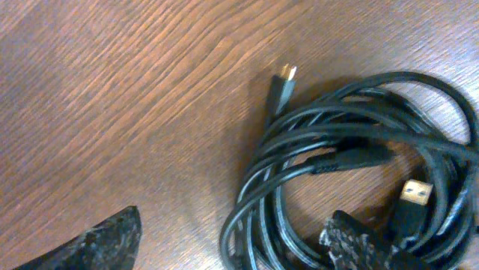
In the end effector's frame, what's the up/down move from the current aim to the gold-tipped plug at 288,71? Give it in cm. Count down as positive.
-4.5
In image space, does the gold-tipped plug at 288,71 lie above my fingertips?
yes
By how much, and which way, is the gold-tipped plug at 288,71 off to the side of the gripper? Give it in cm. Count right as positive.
2.7
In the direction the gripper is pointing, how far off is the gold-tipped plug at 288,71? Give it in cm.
6.6
